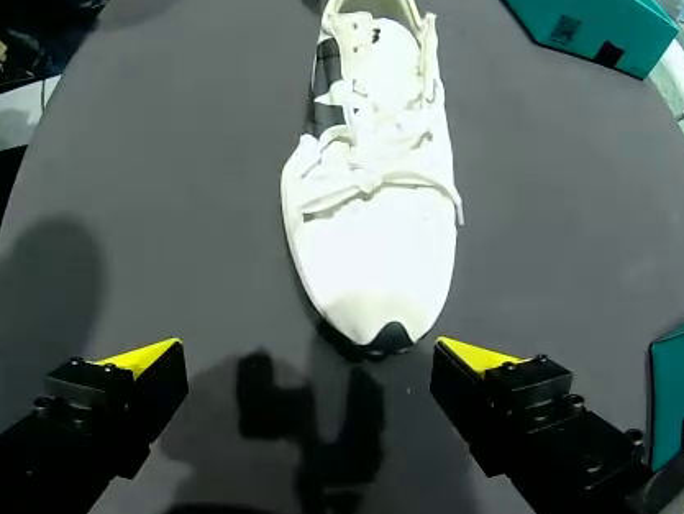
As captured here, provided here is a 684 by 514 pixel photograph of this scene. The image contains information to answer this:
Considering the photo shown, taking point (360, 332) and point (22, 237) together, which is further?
point (22, 237)

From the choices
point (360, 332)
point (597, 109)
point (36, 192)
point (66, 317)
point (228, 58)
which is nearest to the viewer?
point (360, 332)

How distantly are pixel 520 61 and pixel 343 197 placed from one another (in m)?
0.342

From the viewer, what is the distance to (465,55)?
1.070 ft

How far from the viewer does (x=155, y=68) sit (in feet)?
0.924

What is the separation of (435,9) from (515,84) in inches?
5.98

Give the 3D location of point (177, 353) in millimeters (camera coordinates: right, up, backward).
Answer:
(-51, -32, -98)

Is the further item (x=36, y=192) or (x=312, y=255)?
(x=36, y=192)

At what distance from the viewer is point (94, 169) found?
23.8 cm

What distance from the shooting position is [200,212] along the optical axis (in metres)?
0.237

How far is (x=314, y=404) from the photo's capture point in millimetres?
204

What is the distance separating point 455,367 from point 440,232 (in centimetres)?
9.7

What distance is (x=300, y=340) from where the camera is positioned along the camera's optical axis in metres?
0.216

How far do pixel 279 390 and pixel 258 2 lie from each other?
41.4 centimetres

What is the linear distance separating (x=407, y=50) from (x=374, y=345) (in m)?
0.183

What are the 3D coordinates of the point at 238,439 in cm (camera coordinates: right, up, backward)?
(-6.1, -11.7, -19.1)

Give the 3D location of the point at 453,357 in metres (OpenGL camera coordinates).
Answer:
(0.034, -0.030, -0.098)

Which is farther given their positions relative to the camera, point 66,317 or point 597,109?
point 597,109

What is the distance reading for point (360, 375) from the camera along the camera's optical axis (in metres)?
0.213

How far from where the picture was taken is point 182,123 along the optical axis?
261 mm

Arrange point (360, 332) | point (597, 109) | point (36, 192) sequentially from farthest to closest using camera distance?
1. point (597, 109)
2. point (36, 192)
3. point (360, 332)

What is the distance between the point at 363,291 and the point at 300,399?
87mm

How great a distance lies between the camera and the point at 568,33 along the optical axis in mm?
330
